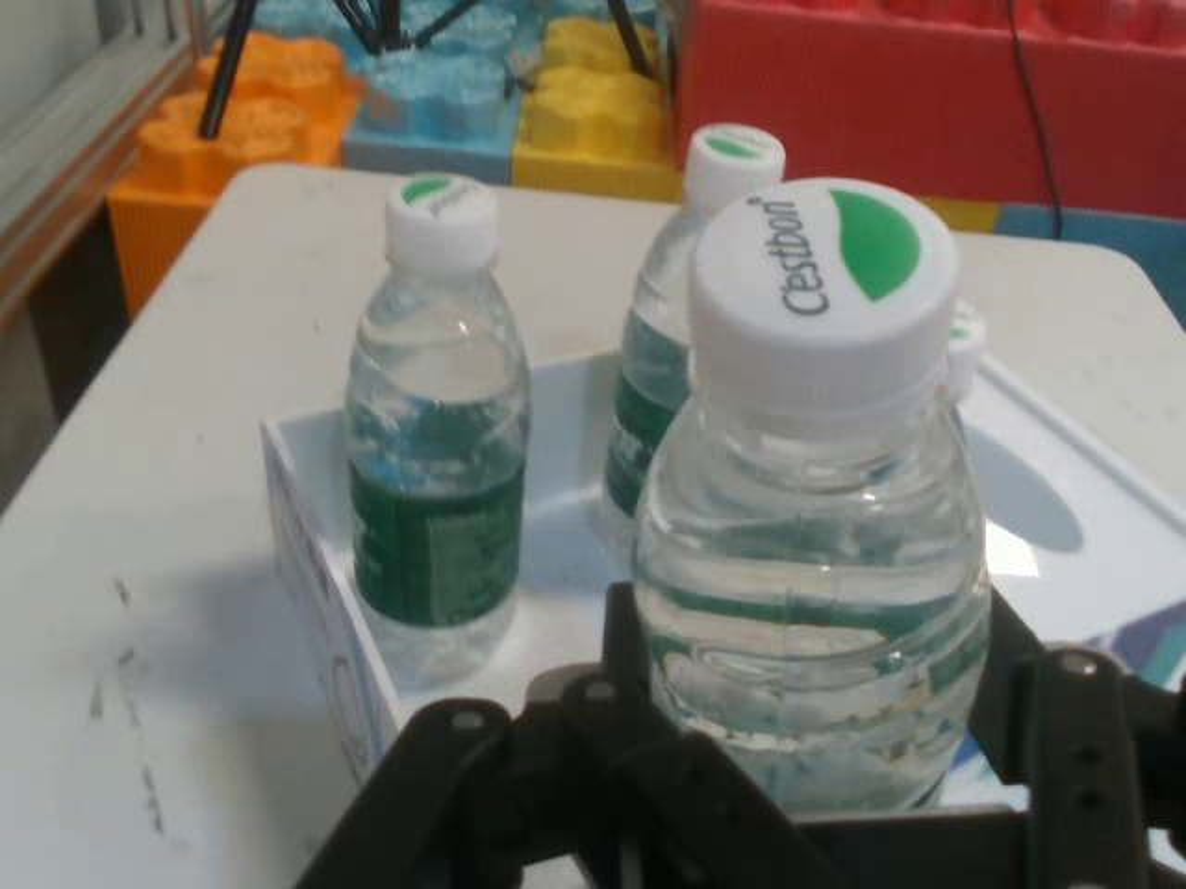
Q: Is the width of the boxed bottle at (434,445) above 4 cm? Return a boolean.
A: True
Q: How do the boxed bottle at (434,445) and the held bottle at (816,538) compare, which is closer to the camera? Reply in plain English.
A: Pretty sure it's the held bottle.
